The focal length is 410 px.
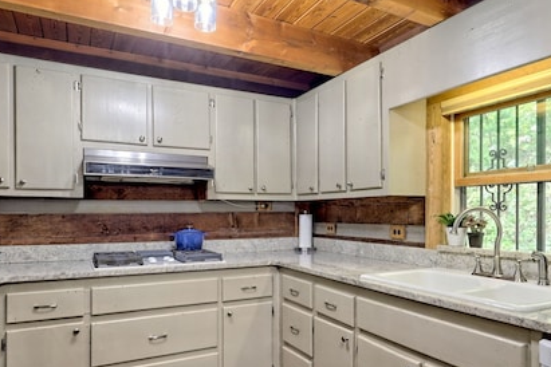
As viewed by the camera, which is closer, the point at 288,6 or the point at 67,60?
the point at 288,6

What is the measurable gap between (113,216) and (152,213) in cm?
26

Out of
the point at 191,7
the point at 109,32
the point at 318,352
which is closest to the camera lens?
the point at 191,7

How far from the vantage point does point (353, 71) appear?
9.05 ft

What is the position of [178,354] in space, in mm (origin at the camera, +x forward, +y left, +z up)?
(2466, 581, -1038)

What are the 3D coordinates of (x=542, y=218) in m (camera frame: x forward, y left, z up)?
(1.95, -1.32, -0.18)

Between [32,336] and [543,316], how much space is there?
92.0 inches

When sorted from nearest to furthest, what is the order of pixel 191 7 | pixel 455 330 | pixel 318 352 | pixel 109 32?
pixel 455 330 < pixel 191 7 < pixel 318 352 < pixel 109 32

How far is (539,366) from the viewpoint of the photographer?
117 centimetres

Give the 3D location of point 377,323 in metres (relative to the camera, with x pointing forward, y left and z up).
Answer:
(1.83, -0.47, -0.65)

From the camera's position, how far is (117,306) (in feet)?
7.72

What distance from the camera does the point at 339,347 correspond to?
2.09 meters

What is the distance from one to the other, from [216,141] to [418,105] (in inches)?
56.6

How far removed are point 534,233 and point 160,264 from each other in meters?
2.07

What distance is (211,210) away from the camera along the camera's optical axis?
3.32 meters

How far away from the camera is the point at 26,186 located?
2.59 meters

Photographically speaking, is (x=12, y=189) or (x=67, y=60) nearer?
(x=12, y=189)

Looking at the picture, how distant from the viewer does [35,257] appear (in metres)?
2.76

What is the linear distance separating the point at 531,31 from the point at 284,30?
4.83 feet

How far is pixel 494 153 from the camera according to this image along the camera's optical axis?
2237 millimetres

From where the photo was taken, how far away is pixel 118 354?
2335 millimetres

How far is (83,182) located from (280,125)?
1.48 m

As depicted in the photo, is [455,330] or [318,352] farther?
[318,352]
